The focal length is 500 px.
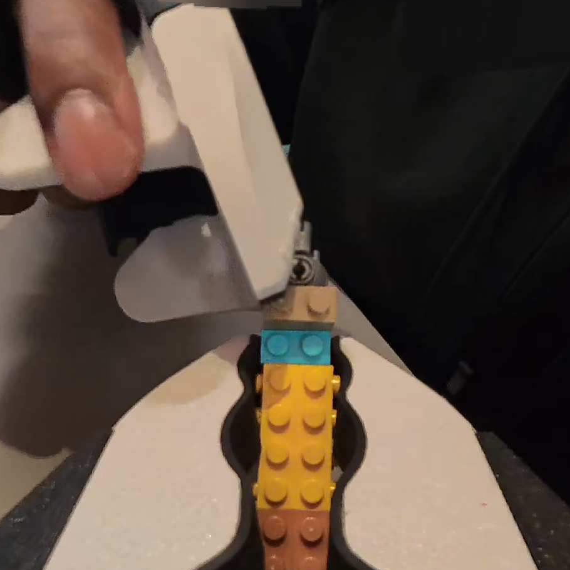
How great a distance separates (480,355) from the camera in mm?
247

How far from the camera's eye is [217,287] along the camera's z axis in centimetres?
17.2

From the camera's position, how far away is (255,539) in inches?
2.97

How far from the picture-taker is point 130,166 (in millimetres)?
103

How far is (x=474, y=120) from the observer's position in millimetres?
248

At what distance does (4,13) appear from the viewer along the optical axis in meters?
0.116

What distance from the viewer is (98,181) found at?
0.331ft

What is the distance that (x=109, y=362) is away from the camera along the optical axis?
236 millimetres
